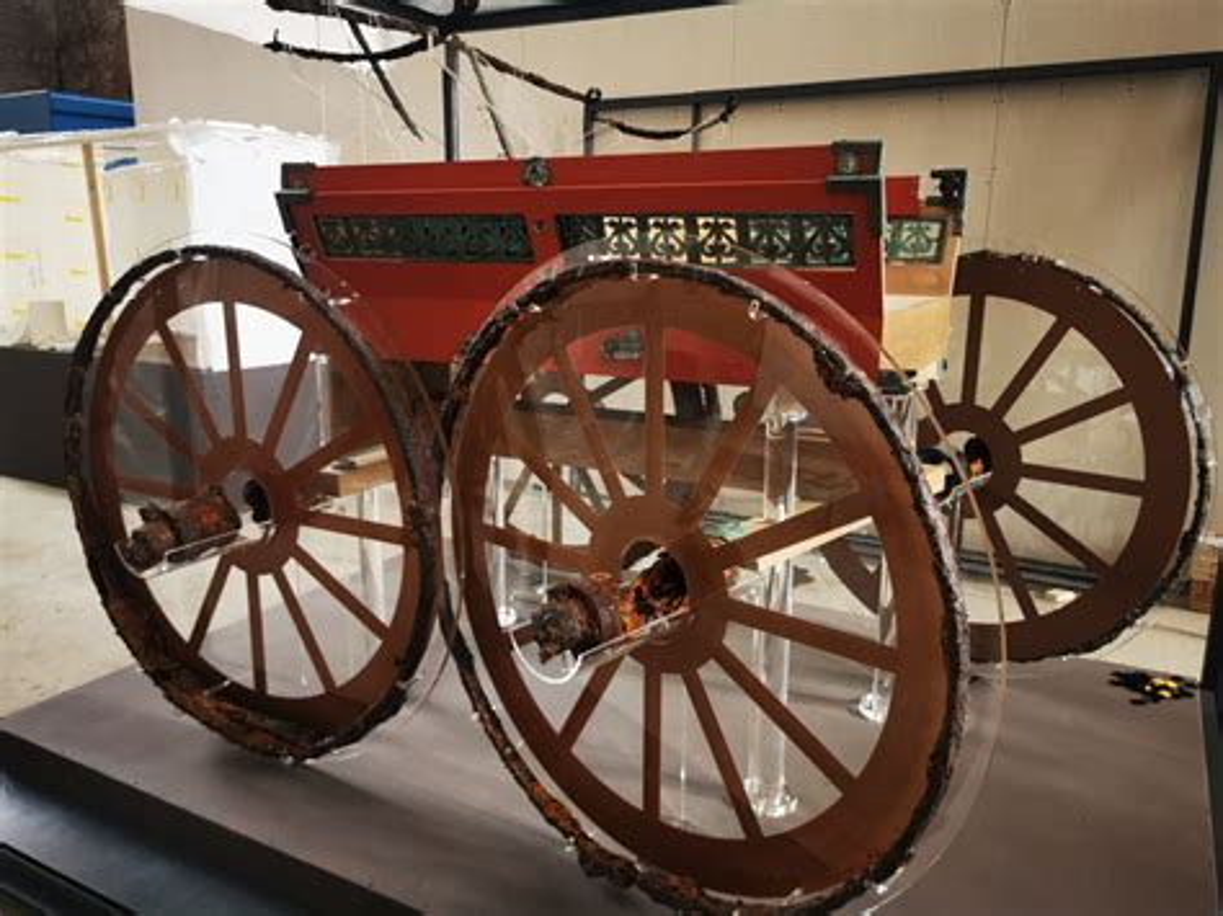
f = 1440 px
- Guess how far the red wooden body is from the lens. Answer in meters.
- approximately 2.27 meters
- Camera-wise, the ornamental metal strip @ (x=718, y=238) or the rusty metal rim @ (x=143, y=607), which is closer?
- the ornamental metal strip
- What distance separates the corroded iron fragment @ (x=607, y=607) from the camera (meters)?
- approximately 2.06 meters
